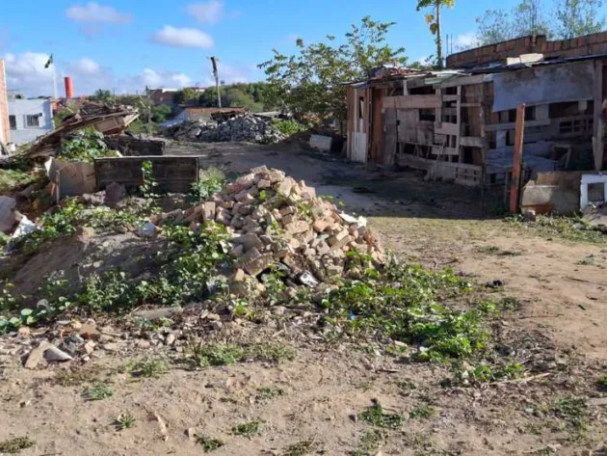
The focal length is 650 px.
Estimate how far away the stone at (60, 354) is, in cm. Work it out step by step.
Endpoints: (44, 355), (73, 357)
Physical span: about 19.6 cm
Span in the image = sqrt((73 - 44)^2 + (357 - 355)^2) = 29 px
Depth = focal length * physical span / span in the image = 650 * 19.6 / 29 = 439.3 cm
